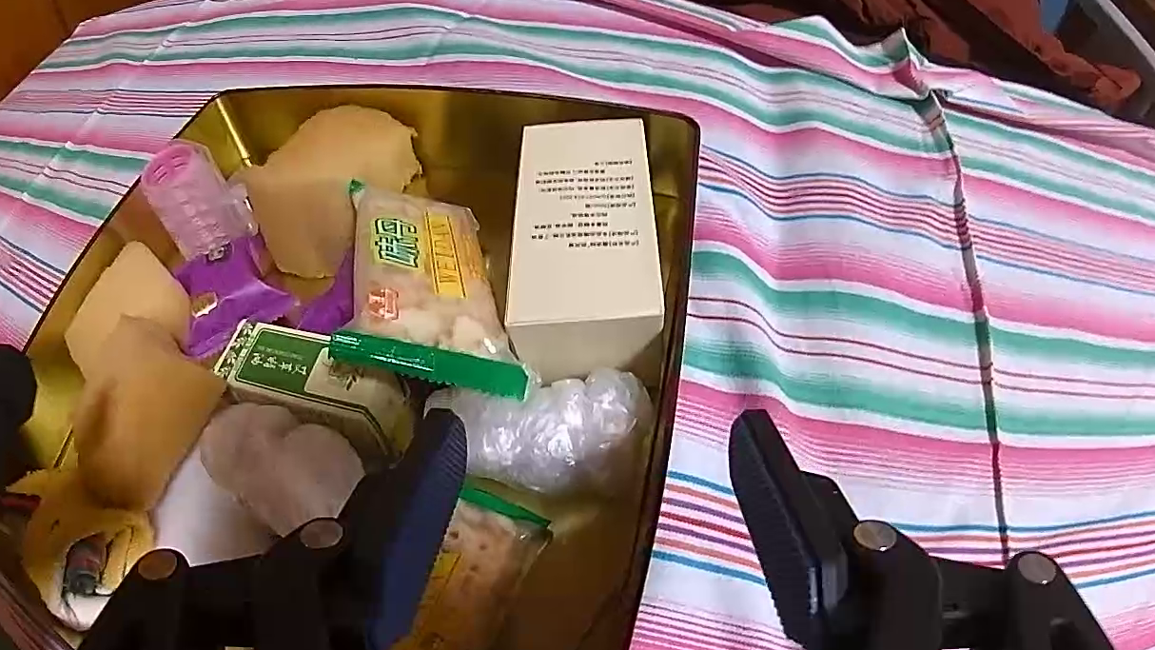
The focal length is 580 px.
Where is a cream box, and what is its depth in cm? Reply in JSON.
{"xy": [585, 236], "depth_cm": 19.7}
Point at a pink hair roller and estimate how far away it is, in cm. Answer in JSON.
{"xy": [190, 198], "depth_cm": 22.4}
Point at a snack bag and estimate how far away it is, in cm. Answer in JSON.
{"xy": [419, 274], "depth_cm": 19.1}
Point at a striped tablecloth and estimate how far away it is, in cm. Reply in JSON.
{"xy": [1037, 284], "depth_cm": 25.8}
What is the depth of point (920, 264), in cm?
25.9
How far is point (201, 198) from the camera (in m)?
0.228
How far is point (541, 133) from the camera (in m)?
0.232
